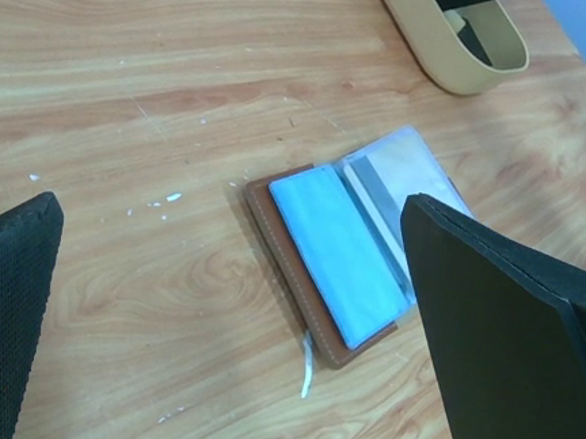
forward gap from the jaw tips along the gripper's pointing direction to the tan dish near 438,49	26.7 cm.
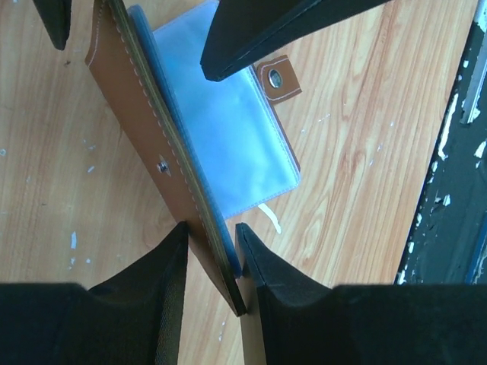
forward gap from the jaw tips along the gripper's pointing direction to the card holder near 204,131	2.9 cm.
